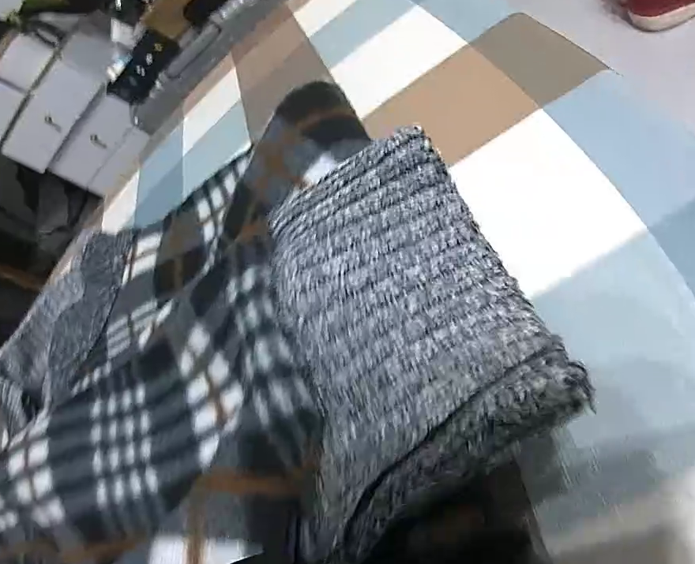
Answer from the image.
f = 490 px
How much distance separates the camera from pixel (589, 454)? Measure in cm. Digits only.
10.2

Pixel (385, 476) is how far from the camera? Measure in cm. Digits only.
9.0

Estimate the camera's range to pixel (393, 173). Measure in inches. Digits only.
5.4

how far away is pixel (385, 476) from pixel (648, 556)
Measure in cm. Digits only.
6.5

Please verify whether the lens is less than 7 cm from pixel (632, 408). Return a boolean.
false

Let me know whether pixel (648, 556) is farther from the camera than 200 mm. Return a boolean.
false

